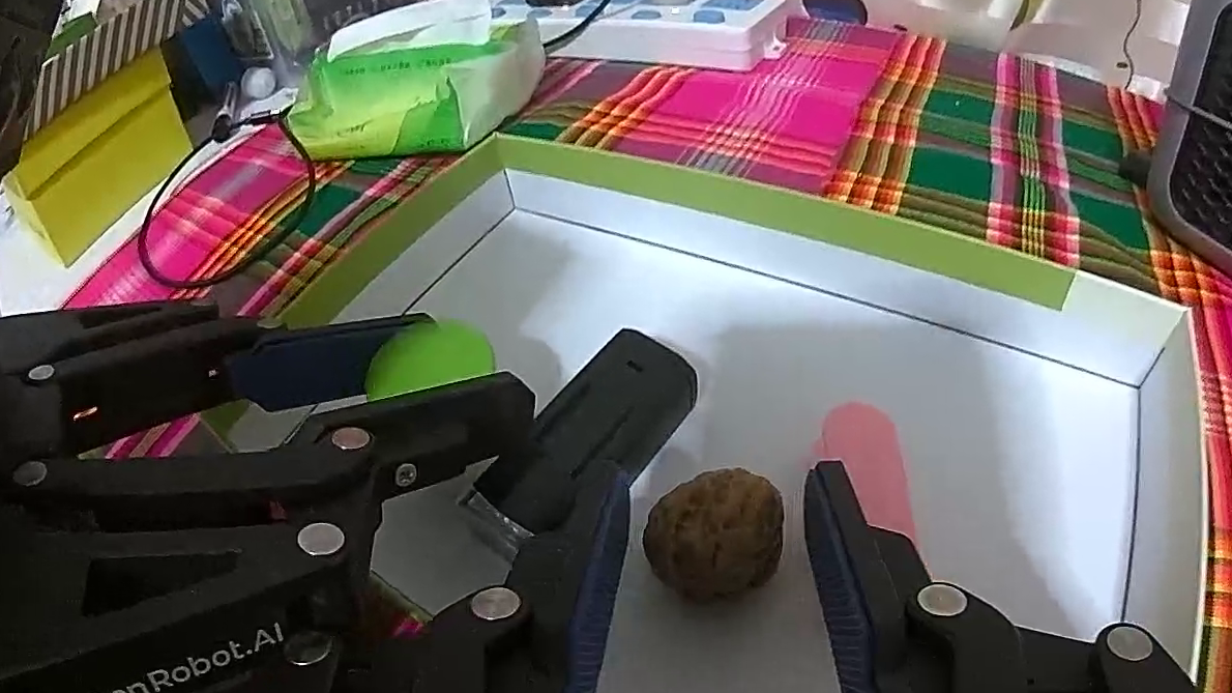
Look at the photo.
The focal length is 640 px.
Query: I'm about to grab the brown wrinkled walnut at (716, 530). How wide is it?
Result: In reality, the brown wrinkled walnut at (716, 530) is 2.9 cm wide.
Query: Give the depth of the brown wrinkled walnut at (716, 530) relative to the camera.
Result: From the lens, the brown wrinkled walnut at (716, 530) is about 12.3 cm away.
